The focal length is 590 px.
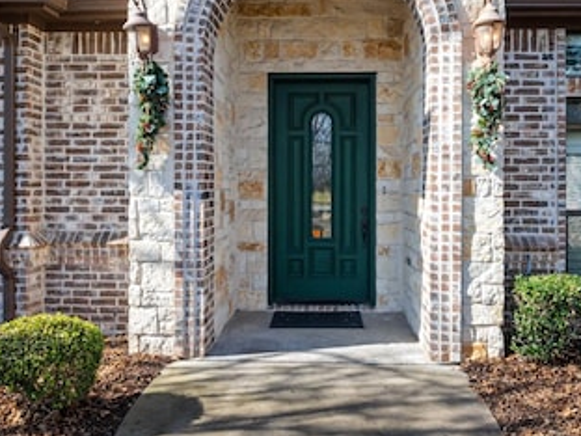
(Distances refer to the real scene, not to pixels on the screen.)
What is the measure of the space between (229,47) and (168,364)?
322 cm

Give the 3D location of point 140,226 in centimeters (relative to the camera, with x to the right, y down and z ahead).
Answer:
(-130, 5, 531)

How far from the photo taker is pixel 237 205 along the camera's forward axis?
22.1 feet

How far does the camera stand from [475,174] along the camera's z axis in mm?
5016

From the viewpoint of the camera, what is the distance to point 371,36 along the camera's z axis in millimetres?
6400

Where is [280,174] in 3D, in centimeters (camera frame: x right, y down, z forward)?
(-11, -52, 678)

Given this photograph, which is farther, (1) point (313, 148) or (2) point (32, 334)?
(1) point (313, 148)

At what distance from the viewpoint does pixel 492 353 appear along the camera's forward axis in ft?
17.0

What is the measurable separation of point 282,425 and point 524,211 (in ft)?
10.8

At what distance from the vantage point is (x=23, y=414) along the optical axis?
168 inches

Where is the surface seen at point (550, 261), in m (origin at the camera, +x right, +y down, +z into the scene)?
(2.60, 0.43, 5.91)

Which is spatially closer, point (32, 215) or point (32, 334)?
point (32, 334)

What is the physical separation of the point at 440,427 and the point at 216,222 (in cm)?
289

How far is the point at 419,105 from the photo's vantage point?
18.1ft

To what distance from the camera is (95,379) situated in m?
4.60

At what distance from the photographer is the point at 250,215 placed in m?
6.78

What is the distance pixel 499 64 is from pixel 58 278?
4.84 meters

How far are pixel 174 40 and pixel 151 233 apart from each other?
1.70m

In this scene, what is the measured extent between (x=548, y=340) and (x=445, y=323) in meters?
0.87

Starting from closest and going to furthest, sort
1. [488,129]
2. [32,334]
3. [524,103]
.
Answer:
1. [32,334]
2. [488,129]
3. [524,103]

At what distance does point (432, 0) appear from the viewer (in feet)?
16.0

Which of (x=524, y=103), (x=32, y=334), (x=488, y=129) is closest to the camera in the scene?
(x=32, y=334)

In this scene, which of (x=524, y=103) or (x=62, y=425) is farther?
(x=524, y=103)
